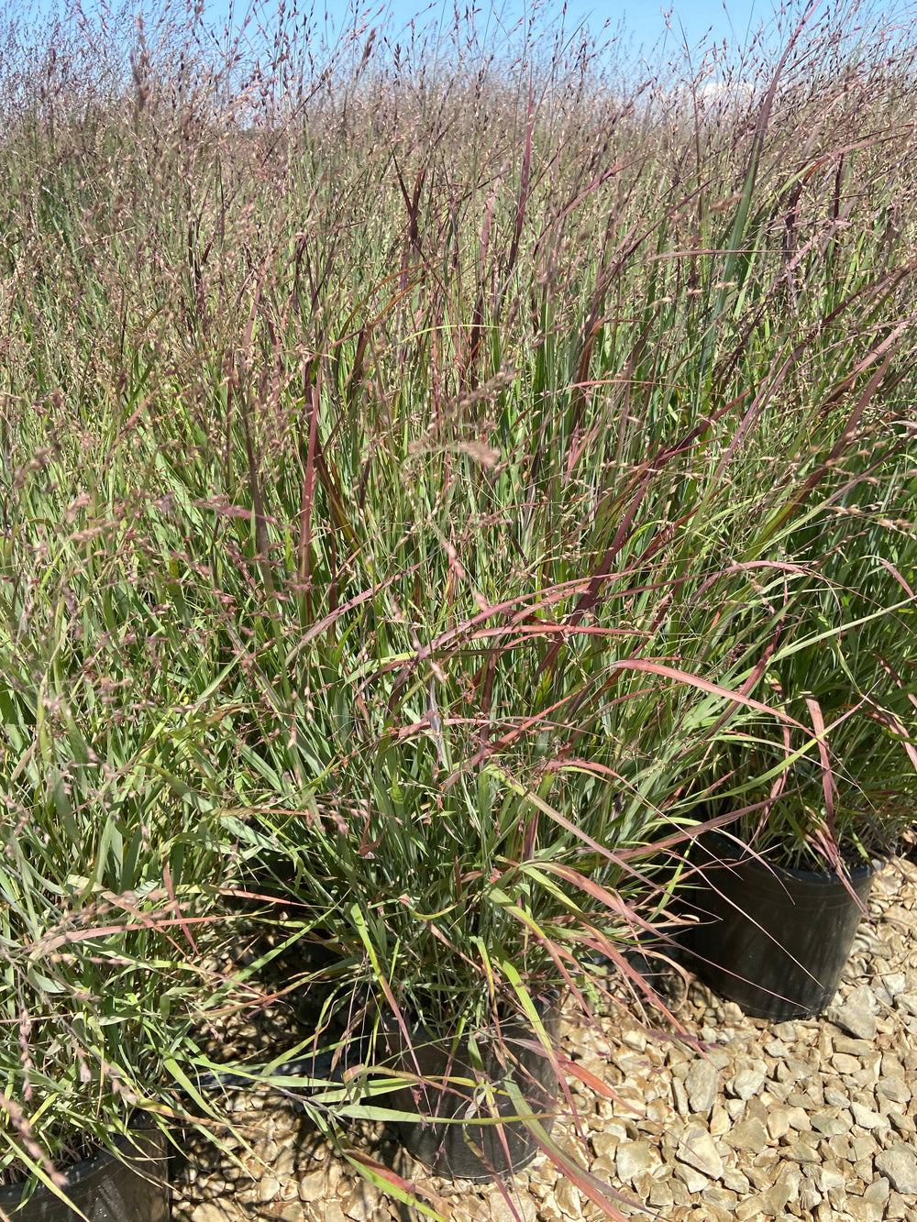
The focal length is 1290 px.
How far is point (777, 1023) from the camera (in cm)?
193.6
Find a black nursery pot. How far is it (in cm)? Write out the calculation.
Location: (770, 930)
Edges: (690, 891), (842, 969)
Size in the image = sqrt((842 - 690)^2 + (969 - 891)^2) = 171 px
Real size ≈ 25.5 cm
Depth = focal length * real size / size in the image = 1290 * 25.5 / 171 = 192.4 cm
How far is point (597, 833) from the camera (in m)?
1.55
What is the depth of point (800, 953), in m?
1.91
